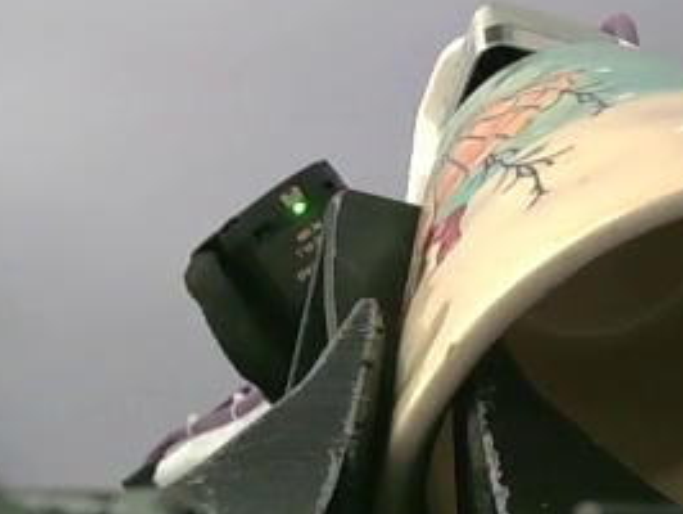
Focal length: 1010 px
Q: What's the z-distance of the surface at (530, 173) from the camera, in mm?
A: Depth: 125 mm.
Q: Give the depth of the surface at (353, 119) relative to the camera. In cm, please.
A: Roughly 81.8 cm.
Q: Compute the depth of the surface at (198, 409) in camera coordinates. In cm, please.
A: Depth: 84.7 cm.
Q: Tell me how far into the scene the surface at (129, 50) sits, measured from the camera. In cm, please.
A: The camera is 79.5 cm from the surface at (129, 50).
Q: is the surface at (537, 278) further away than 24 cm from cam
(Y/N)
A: N.
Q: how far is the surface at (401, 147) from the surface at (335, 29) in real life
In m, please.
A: They're about 0.109 m apart.
